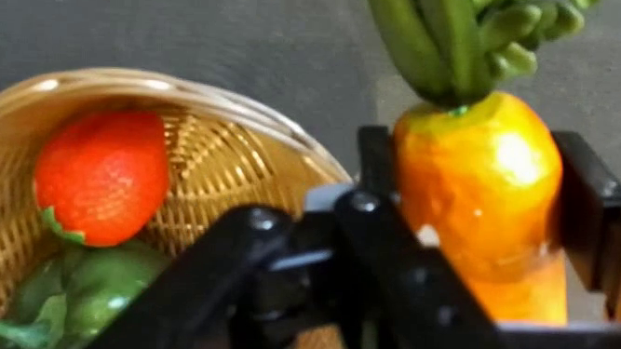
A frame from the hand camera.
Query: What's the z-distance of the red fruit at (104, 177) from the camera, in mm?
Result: 217 millimeters
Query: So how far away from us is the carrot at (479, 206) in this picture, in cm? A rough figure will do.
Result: 14 centimeters
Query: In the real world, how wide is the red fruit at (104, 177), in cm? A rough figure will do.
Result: 4 centimeters
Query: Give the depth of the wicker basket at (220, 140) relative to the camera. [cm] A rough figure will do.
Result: 24 centimeters
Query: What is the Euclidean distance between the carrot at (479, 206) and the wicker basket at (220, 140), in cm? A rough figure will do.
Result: 12 centimeters
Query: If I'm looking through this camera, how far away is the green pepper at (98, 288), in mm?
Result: 223 millimeters
